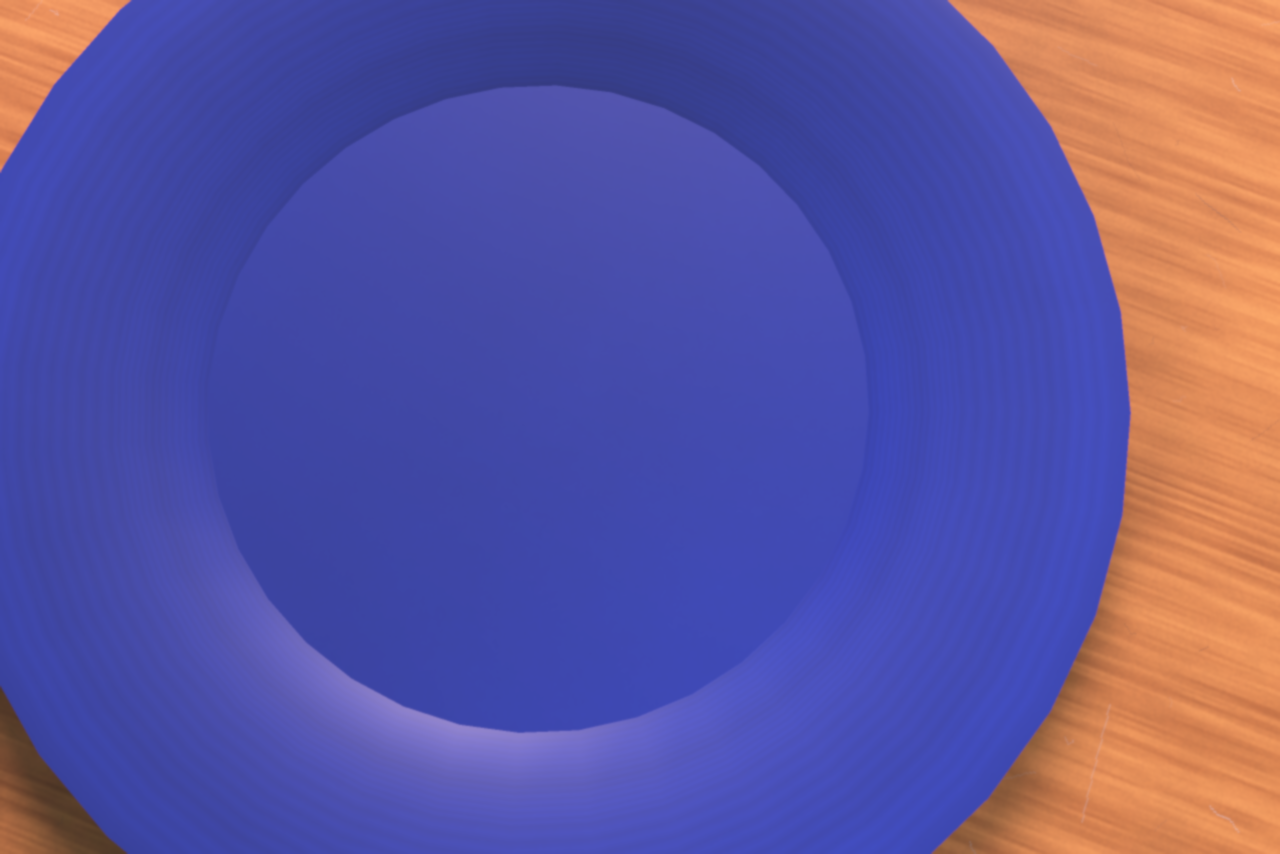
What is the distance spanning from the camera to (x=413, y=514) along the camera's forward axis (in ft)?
1.066

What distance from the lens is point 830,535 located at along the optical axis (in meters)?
0.324

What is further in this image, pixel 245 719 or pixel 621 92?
pixel 621 92

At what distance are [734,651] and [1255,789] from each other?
10.0 centimetres

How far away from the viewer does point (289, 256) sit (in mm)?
334

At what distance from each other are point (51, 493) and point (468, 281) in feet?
0.287

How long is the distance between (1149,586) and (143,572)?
0.621ft

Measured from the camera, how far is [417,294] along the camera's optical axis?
333 mm

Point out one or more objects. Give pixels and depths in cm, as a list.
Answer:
- plate (547, 426): 32.8 cm

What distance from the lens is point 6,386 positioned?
12.62 inches

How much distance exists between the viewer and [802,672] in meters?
0.316

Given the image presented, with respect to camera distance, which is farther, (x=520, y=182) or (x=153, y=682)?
(x=520, y=182)

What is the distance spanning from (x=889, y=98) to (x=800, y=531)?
0.086m

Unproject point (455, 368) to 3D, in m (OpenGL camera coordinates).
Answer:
(-0.036, 0.011, -0.330)

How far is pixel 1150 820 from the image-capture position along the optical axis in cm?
31.8

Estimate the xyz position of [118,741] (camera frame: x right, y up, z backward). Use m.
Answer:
(-0.094, -0.057, -0.308)

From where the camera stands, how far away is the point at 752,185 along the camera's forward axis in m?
0.337
